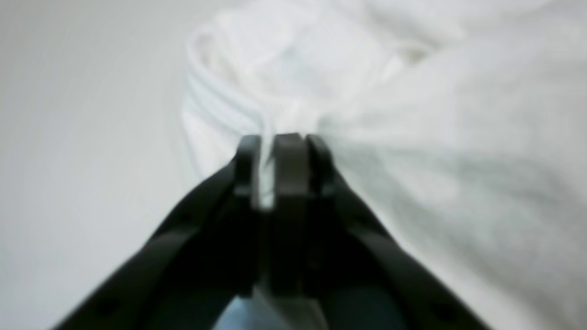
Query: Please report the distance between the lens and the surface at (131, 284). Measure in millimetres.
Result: 63 millimetres
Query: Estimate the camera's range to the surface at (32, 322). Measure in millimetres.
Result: 144 millimetres
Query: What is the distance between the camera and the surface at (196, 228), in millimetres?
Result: 80 millimetres
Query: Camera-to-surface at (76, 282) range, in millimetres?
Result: 145 millimetres
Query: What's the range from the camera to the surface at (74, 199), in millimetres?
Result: 147 millimetres
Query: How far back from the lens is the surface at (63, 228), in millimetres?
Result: 147 millimetres
